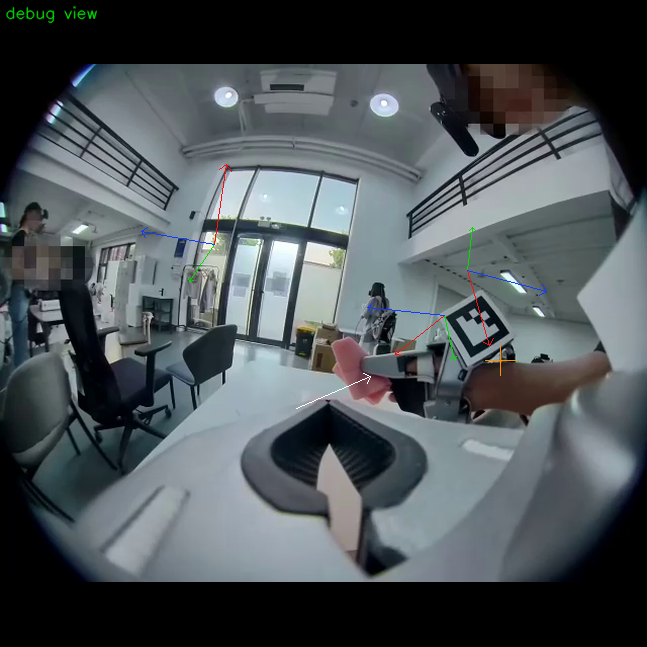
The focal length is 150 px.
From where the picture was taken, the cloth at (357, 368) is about 0.22 metres away.
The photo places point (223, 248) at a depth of 2.80 metres.
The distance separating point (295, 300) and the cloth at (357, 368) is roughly 3.02 metres.
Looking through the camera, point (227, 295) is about 2.92 metres away.
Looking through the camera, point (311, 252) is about 3.05 metres away.
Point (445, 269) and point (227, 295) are 5.14 metres apart.
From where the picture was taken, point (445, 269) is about 3.08 metres away.
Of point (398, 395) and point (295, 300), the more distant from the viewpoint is point (295, 300).
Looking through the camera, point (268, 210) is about 2.80 metres away.
